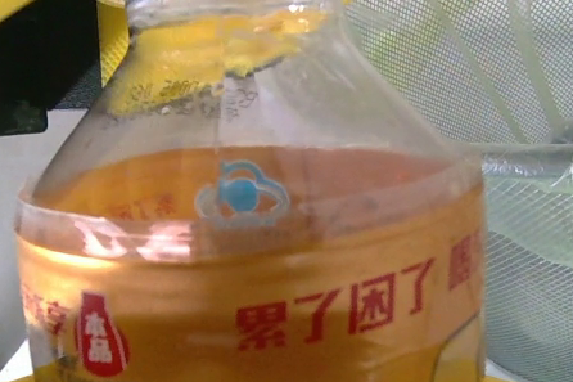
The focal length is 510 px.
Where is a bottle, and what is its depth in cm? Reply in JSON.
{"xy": [252, 234], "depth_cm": 5.4}
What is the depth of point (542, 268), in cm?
20.7
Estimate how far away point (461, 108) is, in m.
0.385
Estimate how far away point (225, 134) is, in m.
0.063
